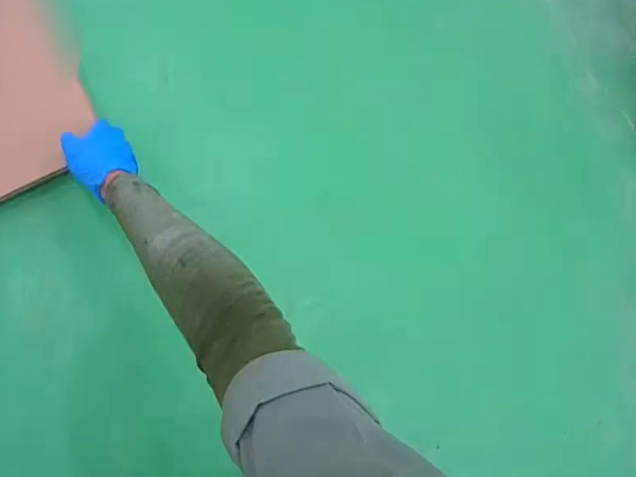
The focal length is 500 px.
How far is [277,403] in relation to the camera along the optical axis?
298 millimetres

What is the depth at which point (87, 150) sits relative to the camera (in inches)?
21.39

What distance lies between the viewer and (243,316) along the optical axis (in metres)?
0.356

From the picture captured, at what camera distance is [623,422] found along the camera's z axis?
935mm

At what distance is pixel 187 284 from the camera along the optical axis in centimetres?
40.0

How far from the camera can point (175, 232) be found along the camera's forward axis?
0.433 metres

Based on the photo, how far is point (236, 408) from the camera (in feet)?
1.021

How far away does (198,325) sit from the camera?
396 millimetres

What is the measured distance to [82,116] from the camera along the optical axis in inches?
25.21
